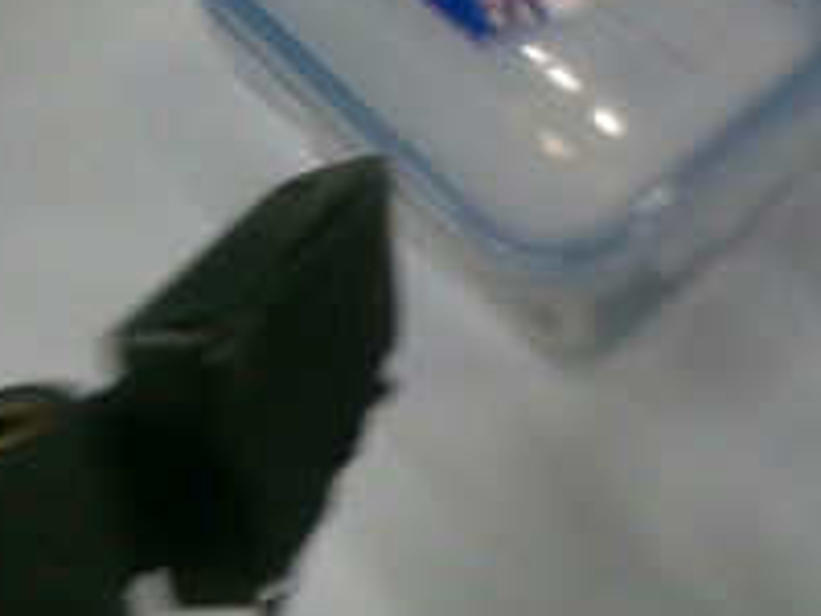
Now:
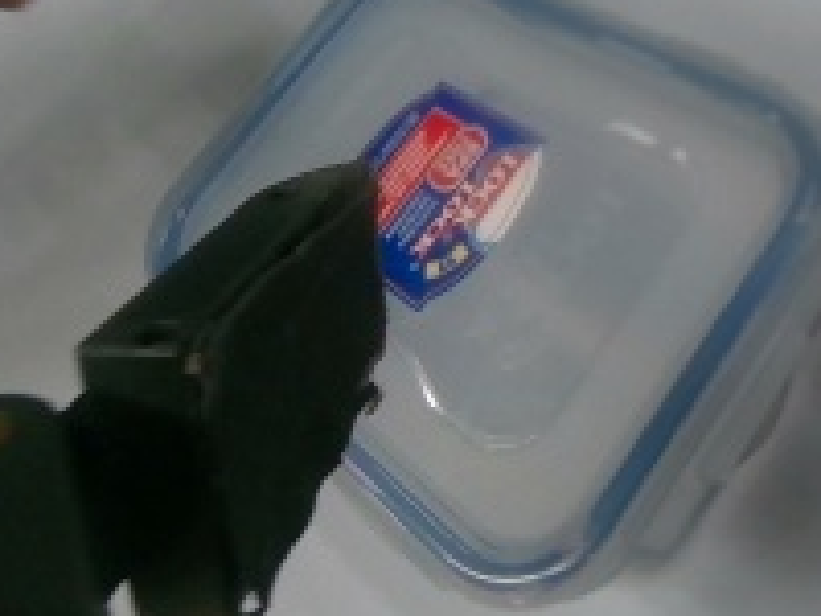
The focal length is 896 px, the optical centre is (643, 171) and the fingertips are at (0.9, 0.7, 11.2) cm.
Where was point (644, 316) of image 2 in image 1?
[682, 95]
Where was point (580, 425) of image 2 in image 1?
[613, 157]
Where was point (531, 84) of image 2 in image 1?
out of view
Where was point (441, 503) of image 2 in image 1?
[477, 191]
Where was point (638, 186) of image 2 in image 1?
[691, 6]
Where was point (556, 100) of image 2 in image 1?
out of view
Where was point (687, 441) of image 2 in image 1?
[690, 201]
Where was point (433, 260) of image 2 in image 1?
[496, 9]
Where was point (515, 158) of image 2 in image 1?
out of view
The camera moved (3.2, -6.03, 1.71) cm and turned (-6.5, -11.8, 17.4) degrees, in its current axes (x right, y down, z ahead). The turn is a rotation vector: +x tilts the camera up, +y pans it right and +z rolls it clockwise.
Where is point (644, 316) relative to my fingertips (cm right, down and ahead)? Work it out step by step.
In image 1: (682, 95)
Lens distortion: small
Corrected for the turn = (682, 95) rotated by (6.5, 11.8, -17.4) degrees = (829, -49)
Parallax in y = -49 − 316 = -365 px
Pixels from centre = -49 − 171 = -220 px
Depth = (focal length × move down − pixels from centre × move ahead) ÷ parallax = (896 × (-6.03) − (-220) × 1.71) ÷ (-365) = (-5402.88 − (-376.2)) ÷ (-365) = -5026.68 ÷ (-365) = 13.8 cm
Right of the camera = (x − centre x) × depth ÷ focal length = (644 − 643) × 13.8 ÷ 896 = 0.0 cm
Down from the camera = (y − centre y) × depth ÷ focal length = (316 − 171) × 13.8 ÷ 896 = 2.2 cm
From the fingertips = (right, down, depth) − fingertips = (0.0, 2.2, 13.8) − (0.9, 0.7, 11.2) = (-0.9, 1.5, 2.6) cm
Would closing now pinch that exact spot? no
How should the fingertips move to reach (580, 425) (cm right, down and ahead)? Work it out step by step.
In image 1: (613, 157)
Lens distortion: small
Corrected for the turn = (613, 157) rotated by (6.5, 11.8, -17.4) degrees = (778, 37)
Parallax in y = 37 − 425 = -388 px
Pixels from centre = 37 − 171 = -134 px
Depth = (focal length × move down − pixels from centre × move ahead) ÷ parallax = (896 × (-6.03) − (-134) × 1.71) ÷ (-388) = (-5402.88 − (-229.14)) ÷ (-388) = -5173.74 ÷ (-388) = 13.3 cm
Right of the camera = (x − centre x) × depth ÷ focal length = (580 − 643) × 13.3 ÷ 896 = -0.9 cm
Down from the camera = (y − centre y) × depth ÷ focal length = (425 − 171) × 13.3 ÷ 896 = 3.8 cm
From the fingertips = (right, down, depth) − fingertips = (-0.9, 3.8, 13.3) − (0.9, 0.7, 11.2) = (-1.8, 3.1, 2.1) cm
Would closing now pinch that exact spot? no
